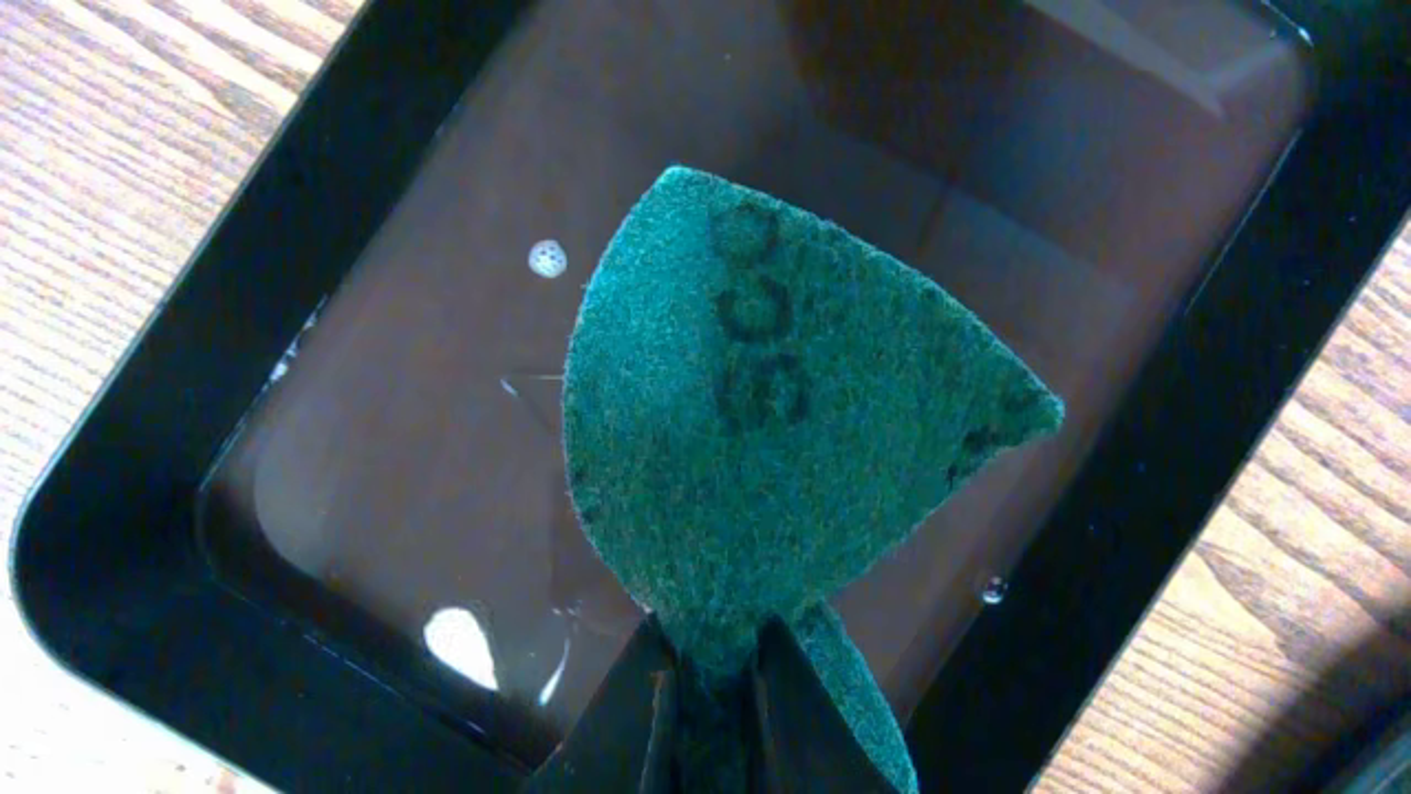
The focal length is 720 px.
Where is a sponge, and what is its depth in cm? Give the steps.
Location: (796, 395)
Edge pixels: (644, 603), (887, 256)
Size in the image = sqrt((887 - 644)^2 + (603 - 256)^2) = 424 px
True size: about 5.1 cm
Distance = focal length * true size / size in the image = 720 * 5.1 / 424 = 8.7 cm
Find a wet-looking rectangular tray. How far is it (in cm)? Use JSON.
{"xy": [311, 572], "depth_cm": 16.7}
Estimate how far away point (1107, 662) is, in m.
0.141
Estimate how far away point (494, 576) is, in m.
0.170
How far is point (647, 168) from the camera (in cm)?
16.9
